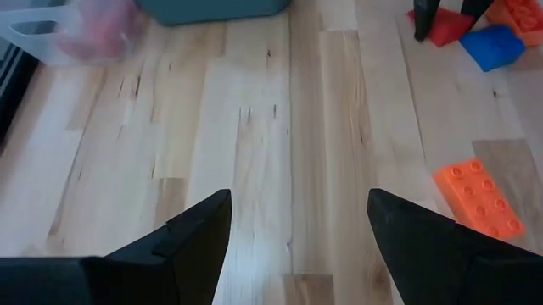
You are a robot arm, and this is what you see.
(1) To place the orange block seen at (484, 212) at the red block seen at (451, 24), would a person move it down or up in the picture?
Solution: up
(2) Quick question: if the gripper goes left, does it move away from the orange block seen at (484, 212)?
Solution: yes
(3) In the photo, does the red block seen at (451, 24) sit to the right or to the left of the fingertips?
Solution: right
